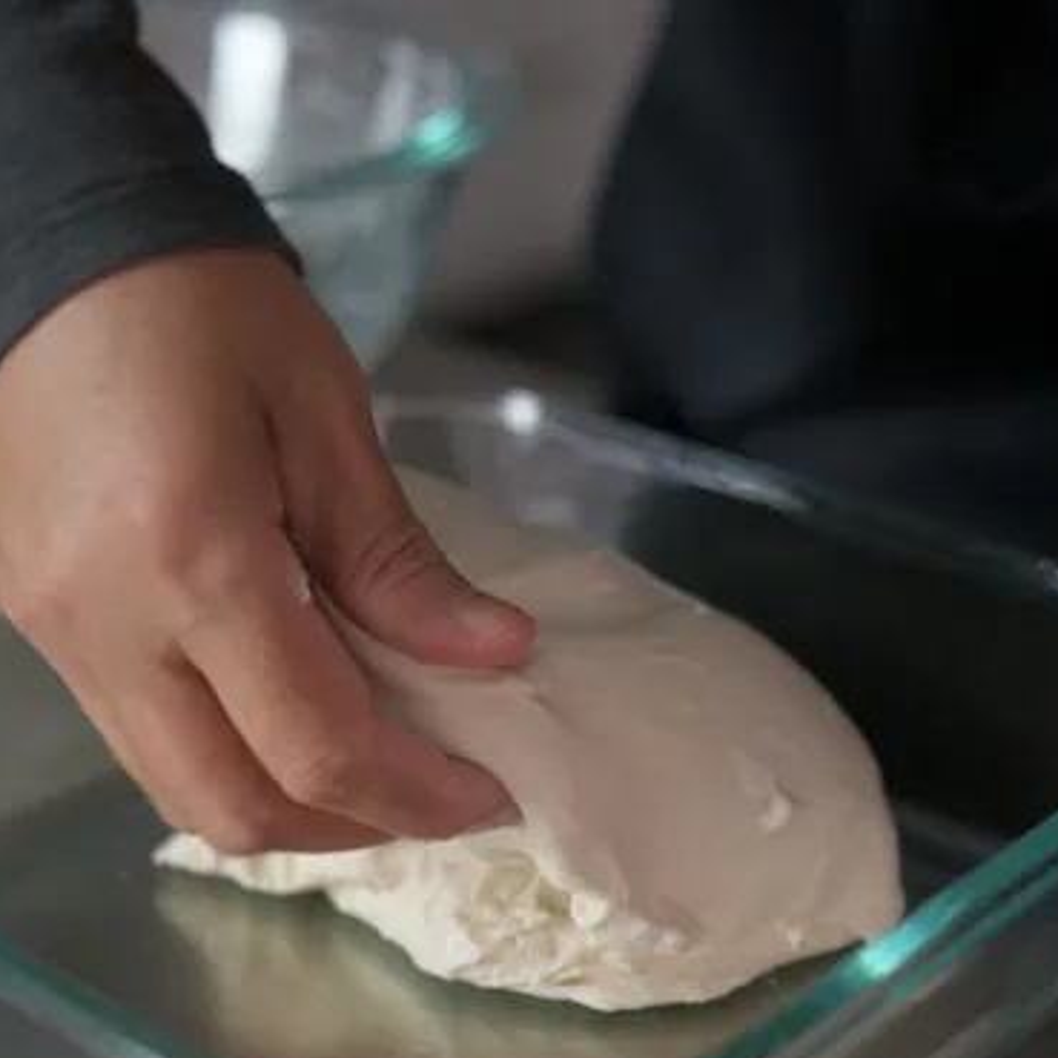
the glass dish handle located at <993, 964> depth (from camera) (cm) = 70.4
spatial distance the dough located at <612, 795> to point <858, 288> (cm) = 18.8
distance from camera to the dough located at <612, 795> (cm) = 75.4
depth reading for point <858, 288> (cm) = 87.2
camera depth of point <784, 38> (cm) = 88.2
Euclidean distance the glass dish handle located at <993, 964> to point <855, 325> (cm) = 23.1
